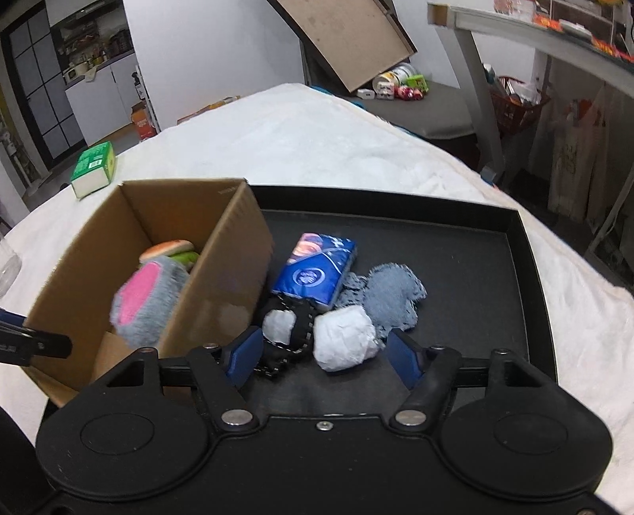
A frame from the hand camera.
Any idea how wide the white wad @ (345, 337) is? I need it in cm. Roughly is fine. I'd say 4 centimeters.
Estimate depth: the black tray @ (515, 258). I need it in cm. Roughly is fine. I'd say 23 centimeters.
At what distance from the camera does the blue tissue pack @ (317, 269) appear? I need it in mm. 225 millimeters.
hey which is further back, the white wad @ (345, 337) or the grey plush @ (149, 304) The white wad.
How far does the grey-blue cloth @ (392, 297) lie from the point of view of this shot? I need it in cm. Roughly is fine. Close to 21 centimeters.
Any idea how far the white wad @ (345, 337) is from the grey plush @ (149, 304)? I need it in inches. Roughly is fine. They're about 5 inches apart.
